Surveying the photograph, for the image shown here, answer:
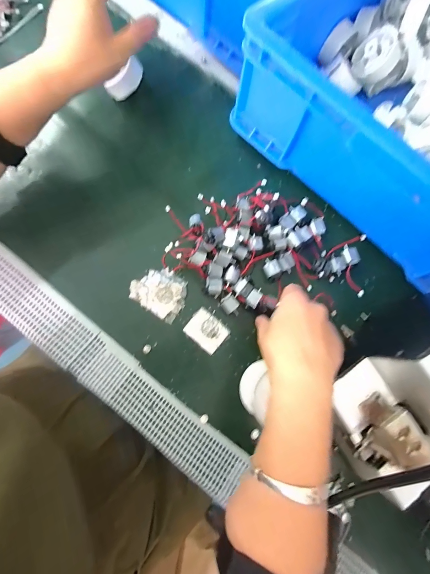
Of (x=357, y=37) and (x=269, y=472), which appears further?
(x=357, y=37)

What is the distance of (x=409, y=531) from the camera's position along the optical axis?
0.328m

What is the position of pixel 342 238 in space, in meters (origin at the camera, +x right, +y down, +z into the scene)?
(0.170, -0.065, 0.376)

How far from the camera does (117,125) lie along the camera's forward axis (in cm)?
39.8

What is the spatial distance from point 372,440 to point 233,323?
179 millimetres

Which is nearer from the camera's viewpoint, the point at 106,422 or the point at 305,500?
the point at 305,500

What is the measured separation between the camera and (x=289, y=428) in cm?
20.0

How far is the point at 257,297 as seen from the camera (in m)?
0.341

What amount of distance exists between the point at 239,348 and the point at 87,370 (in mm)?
177

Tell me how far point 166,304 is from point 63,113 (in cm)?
29.0

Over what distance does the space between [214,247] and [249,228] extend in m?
0.054

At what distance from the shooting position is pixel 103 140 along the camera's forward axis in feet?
1.289

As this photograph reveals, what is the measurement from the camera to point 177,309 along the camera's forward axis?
34.2cm

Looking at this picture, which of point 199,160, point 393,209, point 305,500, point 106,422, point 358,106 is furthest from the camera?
point 199,160

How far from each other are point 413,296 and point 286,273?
0.161 meters

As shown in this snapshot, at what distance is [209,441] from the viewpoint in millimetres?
315

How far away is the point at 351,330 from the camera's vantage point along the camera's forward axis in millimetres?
355

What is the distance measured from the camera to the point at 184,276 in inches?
14.03

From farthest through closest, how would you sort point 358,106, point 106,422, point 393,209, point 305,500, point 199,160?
point 199,160 → point 106,422 → point 393,209 → point 358,106 → point 305,500

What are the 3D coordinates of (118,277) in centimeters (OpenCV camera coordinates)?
(-14.8, -1.4, 43.0)

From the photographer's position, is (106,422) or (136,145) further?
(136,145)

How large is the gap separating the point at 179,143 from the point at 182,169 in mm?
37

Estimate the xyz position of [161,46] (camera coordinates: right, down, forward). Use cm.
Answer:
(-7.9, -35.5, 41.5)
